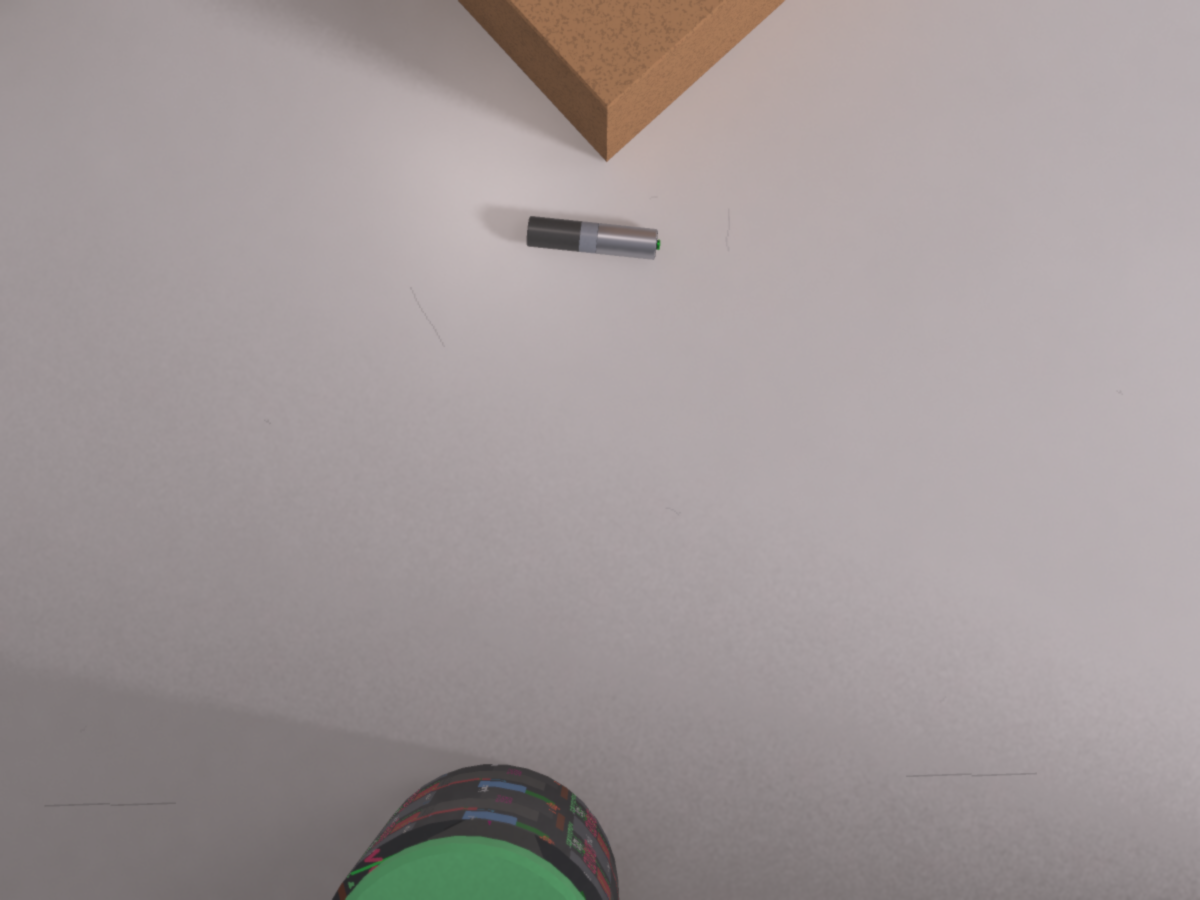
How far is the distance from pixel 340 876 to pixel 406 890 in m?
0.150

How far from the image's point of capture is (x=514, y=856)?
0.463m

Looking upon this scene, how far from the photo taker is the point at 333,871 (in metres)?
0.604

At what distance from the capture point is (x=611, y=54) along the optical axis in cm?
53.9

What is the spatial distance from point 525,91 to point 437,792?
9.44 inches

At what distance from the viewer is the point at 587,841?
0.534 meters

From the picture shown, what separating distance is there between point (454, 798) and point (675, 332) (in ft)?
0.594

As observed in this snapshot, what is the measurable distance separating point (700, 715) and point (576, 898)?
0.151 meters

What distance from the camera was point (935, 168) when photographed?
0.615 m

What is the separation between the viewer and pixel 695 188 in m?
0.615

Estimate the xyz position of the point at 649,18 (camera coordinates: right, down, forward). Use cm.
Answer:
(1.5, -13.0, 54.0)

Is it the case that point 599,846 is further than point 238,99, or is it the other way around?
point 238,99

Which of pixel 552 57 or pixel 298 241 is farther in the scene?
pixel 298 241

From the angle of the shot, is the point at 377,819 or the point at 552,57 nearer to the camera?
the point at 552,57

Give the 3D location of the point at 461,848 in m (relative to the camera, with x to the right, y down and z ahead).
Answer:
(-0.036, 0.103, 0.462)

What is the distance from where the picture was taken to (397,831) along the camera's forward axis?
0.494 meters

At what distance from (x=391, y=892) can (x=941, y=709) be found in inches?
8.85

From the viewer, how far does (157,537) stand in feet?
1.998

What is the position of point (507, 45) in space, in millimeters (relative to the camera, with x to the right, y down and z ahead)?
(-31, -136, 602)

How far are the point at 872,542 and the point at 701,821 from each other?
111mm

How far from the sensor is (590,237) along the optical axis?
604 millimetres
